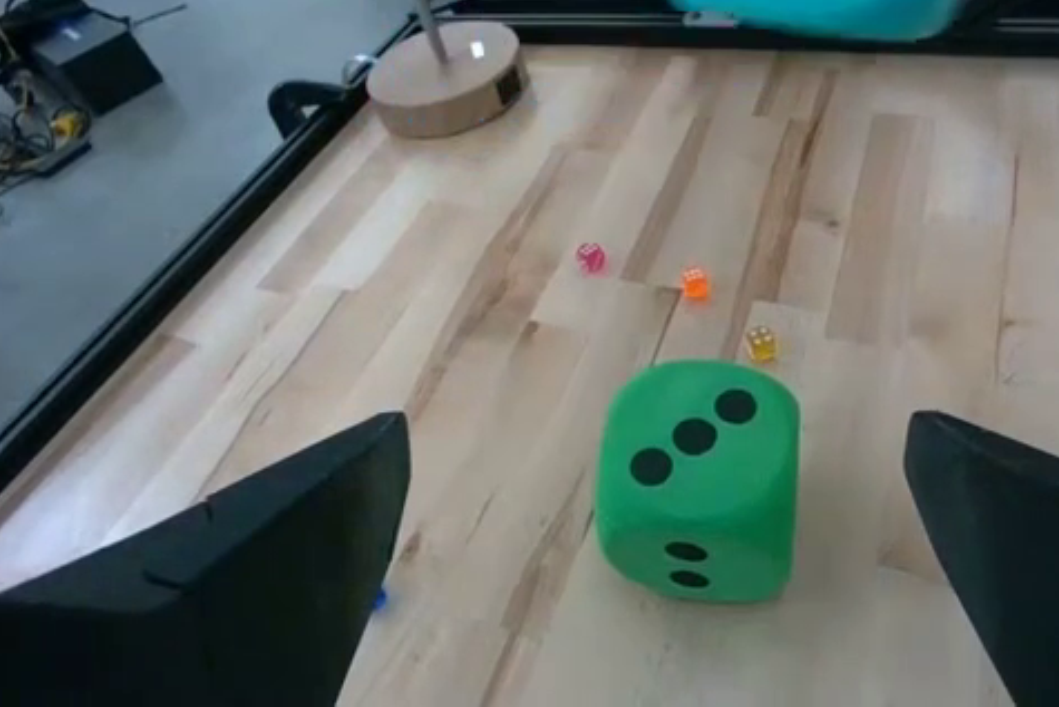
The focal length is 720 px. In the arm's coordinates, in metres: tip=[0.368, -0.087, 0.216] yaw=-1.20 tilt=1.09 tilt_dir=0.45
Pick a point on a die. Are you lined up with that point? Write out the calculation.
Die: at (701, 482)
Going straight down, the gripper lands: below the picture
Gap right in the picture ≈ 0.005 m
Gap up in the picture ≈ 0.076 m
Picture right, in the arm's axes = (cos(yaw), sin(yaw)) = (cos(-1.20), sin(-1.20)) = (0.362, -0.932)
Picture up, in the arm's axes = (-sin(yaw), cos(yaw)) = (0.932, 0.362)
Move = gap right × picture right + gap up × picture up = 0.005 × (0.362, -0.932) + 0.076 × (0.932, 0.362) = (0.073, 0.023) m
Goal = tip + move = (0.368, -0.087) + (0.073, 0.023) = (0.441, -0.064) m
Length of the move = √(0.073² + 0.023²) = 0.077 m
Lined up (within 0.02 m)? 0.077 ≥ 0.02, so no
